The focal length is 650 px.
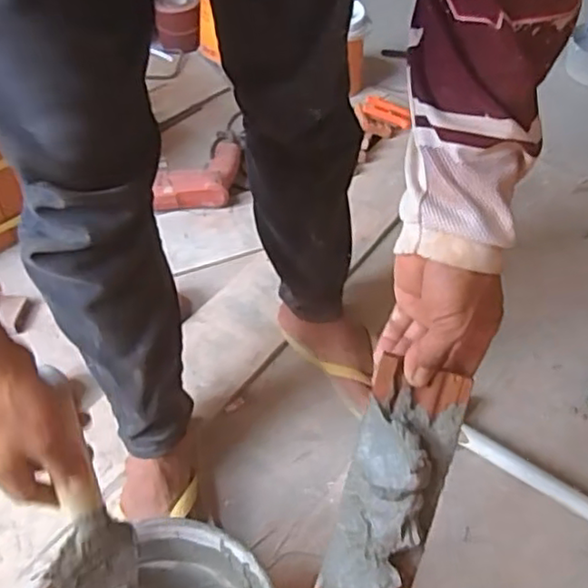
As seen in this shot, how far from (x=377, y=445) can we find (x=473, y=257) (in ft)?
0.49

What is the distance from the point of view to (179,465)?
0.80m

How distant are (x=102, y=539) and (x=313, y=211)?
426 mm

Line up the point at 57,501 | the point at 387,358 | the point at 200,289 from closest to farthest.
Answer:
the point at 387,358
the point at 57,501
the point at 200,289

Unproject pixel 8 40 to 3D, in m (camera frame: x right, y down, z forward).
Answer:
(-0.220, -0.196, 0.517)

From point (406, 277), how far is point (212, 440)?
0.51 metres

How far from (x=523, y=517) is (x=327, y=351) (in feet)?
1.09

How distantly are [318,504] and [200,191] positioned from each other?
59.8cm

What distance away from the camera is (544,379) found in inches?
36.89

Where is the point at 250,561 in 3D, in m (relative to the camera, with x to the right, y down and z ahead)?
(-0.040, 0.250, 0.605)

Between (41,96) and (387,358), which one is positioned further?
(41,96)

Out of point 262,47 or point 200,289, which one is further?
point 200,289

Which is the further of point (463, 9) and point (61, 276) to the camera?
point (61, 276)

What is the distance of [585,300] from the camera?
1.07 m

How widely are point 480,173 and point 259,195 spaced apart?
468 millimetres

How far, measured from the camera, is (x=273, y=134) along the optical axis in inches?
25.95

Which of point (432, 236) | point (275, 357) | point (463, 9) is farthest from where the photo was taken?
point (275, 357)

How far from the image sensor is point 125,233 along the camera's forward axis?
63.5cm

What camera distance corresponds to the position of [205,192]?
45.74 inches

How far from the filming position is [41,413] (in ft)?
1.53

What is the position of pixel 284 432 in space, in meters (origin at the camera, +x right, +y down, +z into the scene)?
(-0.012, 0.188, 0.879)

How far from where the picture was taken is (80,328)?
674 mm

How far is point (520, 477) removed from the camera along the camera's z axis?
0.81 meters
